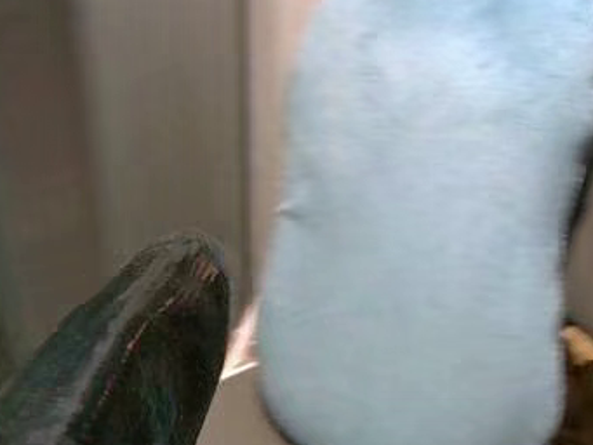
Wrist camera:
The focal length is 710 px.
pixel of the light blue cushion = <426, 216>
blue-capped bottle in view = 0.
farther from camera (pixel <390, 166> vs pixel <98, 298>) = pixel <390, 166>
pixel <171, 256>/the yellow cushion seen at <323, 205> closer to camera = Yellow cushion not visible.
